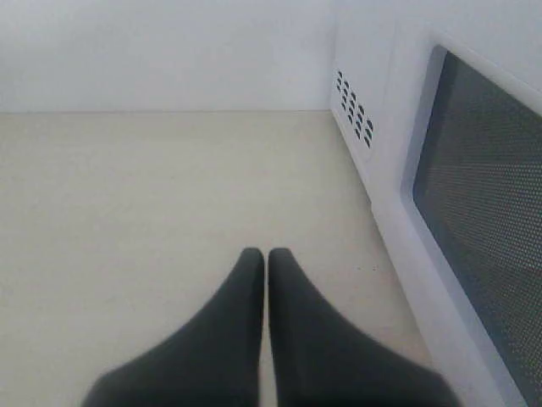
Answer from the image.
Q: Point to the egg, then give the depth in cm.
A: Not in view.
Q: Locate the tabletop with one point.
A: (128, 213)
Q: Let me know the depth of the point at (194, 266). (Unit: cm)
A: 39.3 centimeters.
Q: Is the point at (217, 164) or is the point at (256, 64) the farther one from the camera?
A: The point at (256, 64).
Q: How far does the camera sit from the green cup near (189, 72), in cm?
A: Not in the image.
